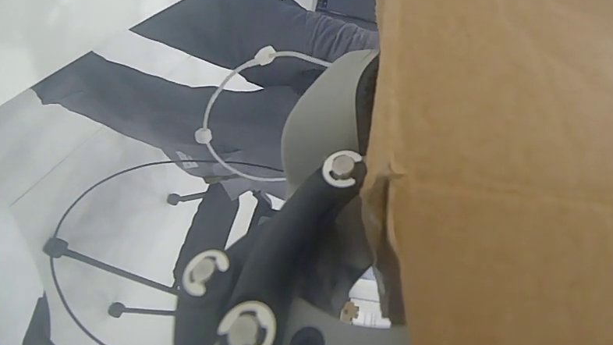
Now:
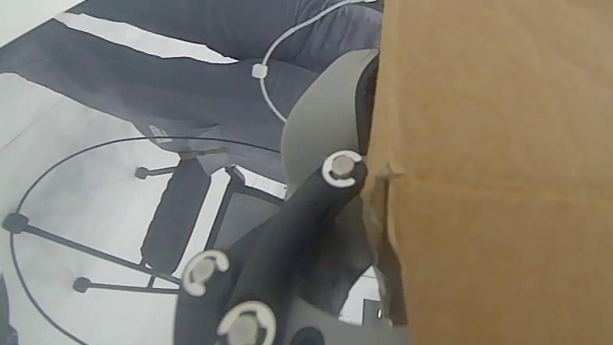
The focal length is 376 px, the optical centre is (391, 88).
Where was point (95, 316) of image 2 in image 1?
[129, 341]
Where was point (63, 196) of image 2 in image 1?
[100, 221]
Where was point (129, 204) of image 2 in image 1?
[162, 229]
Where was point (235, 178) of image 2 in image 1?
[262, 202]
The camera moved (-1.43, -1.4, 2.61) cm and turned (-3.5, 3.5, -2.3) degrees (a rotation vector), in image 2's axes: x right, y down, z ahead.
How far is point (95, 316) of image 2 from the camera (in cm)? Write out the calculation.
Same point in image 1: (129, 341)
Lens distortion: too large to triangulate
Depth by eye ≈ 156.2 cm
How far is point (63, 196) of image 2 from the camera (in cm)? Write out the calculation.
Same point in image 1: (100, 221)
Lens distortion: too large to triangulate
Depth by eye ≈ 126.4 cm
